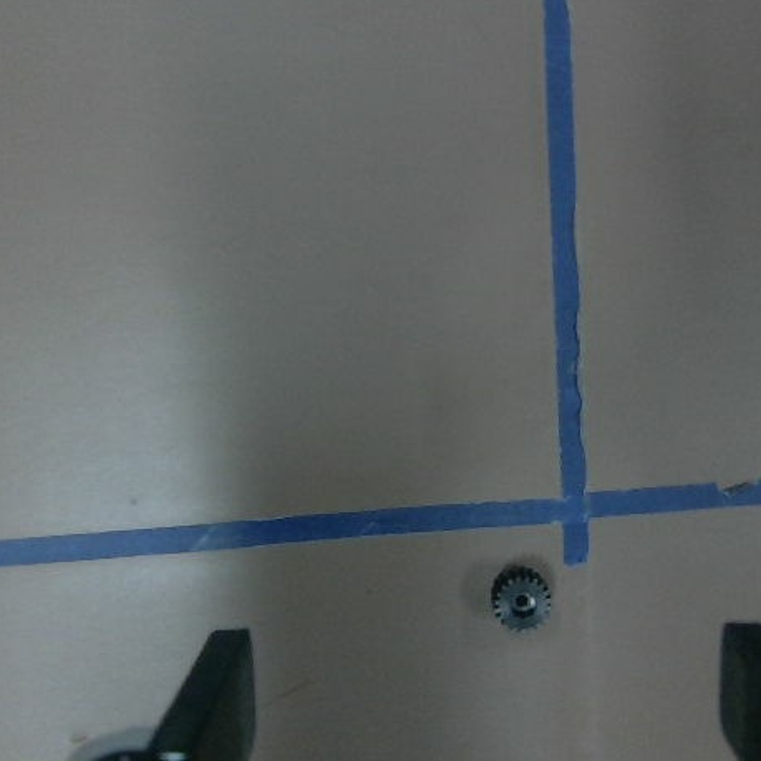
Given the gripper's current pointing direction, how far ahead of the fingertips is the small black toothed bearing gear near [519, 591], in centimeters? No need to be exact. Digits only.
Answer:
12
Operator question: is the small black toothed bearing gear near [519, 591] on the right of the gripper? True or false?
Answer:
True
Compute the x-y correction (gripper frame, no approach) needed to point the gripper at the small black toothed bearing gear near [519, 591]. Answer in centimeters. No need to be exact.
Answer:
right 2, down 4
